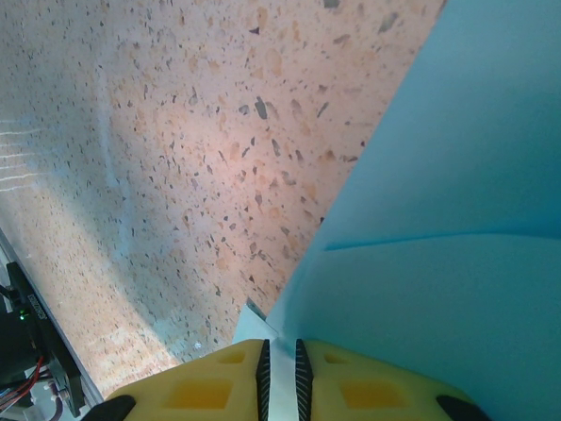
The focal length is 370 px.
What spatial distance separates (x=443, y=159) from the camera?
58mm

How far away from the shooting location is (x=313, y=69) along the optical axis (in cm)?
7.1

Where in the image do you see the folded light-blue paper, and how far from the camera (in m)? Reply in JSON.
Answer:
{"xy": [467, 178], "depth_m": 0.056}

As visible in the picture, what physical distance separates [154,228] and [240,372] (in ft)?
0.274

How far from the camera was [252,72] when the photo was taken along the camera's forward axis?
0.083 meters

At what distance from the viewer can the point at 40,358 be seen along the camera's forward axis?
371 mm

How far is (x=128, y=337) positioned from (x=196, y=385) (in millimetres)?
147

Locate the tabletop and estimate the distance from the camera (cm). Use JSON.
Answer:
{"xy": [165, 131], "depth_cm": 11.6}

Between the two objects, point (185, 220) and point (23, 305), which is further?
point (23, 305)

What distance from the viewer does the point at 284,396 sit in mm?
100

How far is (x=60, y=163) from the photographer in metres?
0.206

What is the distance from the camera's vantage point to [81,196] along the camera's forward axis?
0.194 metres

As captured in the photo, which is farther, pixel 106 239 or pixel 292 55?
pixel 106 239

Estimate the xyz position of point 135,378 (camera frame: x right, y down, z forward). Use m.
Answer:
(-0.083, 0.096, 0.207)

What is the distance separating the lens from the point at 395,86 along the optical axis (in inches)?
2.40

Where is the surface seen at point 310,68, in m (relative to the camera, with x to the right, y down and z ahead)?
(0.006, -0.027, 0.072)

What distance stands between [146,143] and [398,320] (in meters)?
0.100

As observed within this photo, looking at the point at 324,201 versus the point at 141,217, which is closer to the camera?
the point at 324,201
